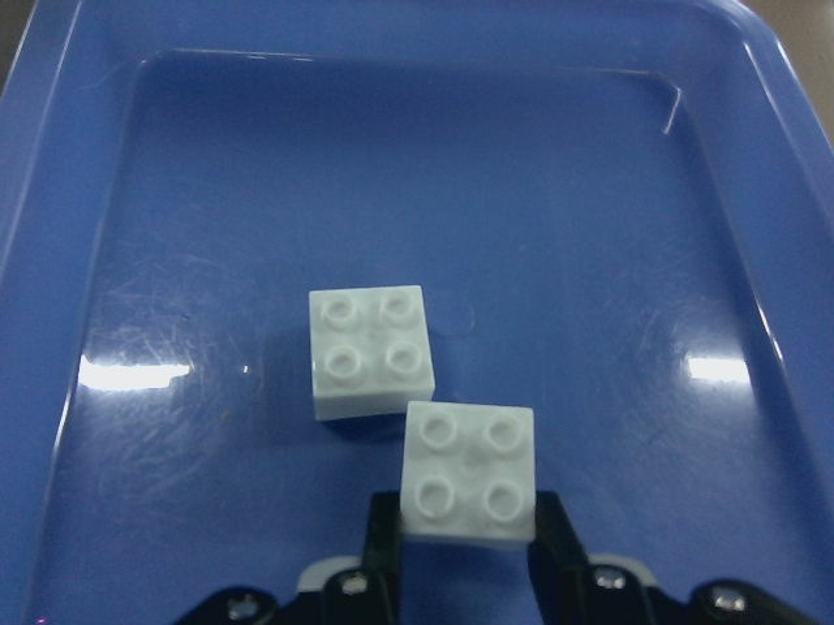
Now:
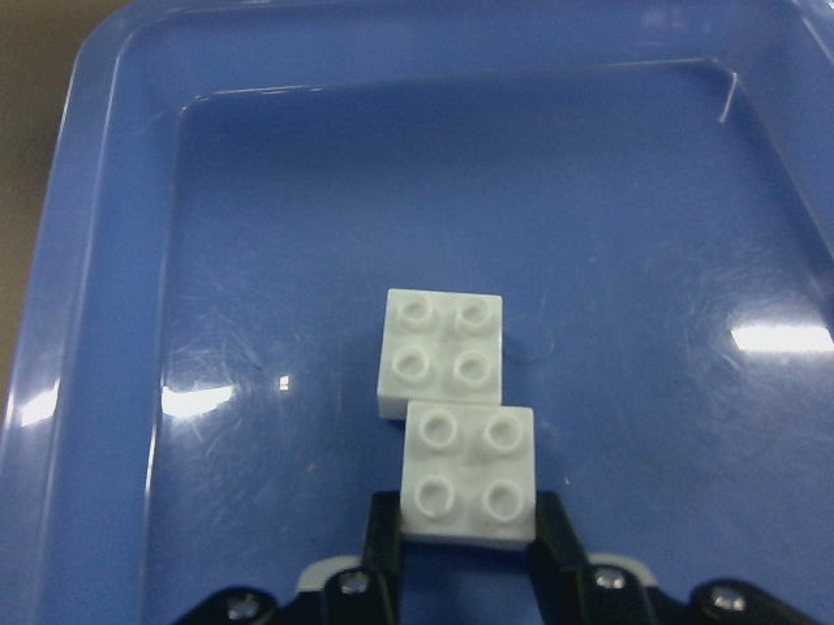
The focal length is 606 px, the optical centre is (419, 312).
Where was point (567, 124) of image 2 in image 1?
[516, 118]
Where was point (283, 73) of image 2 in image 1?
[246, 38]
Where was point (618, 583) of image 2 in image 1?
on the gripper
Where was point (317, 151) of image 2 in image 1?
[271, 117]
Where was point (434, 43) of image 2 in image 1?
[396, 26]
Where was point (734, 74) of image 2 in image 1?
[678, 90]
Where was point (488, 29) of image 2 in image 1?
[449, 18]
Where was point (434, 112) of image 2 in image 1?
[390, 93]
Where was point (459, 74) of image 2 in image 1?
[419, 60]
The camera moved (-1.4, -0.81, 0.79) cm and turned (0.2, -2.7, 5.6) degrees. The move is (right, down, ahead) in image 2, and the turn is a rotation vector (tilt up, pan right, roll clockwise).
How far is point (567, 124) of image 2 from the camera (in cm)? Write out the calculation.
Match in image 1: (516, 118)
Lens distortion: small
With the camera's turn undone = (516, 118) rotated by (-0.2, 2.7, -5.6) degrees = (526, 109)
Parallax in x = 526 - 567 = -41 px
Pixels from centre = 526 - 419 = 107 px
Depth = (focal length · move right - pixels from centre · move ahead) / parallax = (606 · (-1.4) - 107 · 0.79) / (-41) = (-848.4 - 84.53) / (-41) = -932.93 / (-41) = 22.8 cm
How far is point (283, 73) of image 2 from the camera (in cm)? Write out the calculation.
Match in image 1: (246, 38)
Lens distortion: small
With the camera's turn undone = (246, 38) rotated by (-0.2, 2.7, -5.6) degrees = (251, 61)
Parallax in x = 251 - 283 = -32 px
Pixels from centre = 251 - 419 = -168 px
Depth = (focal length · move right - pixels from centre · move ahead) / parallax = (606 · (-1.4) - (-168) · 0.79) / (-32) = (-848.4 - (-132.72)) / (-32) = -715.68 / (-32) = 22.4 cm
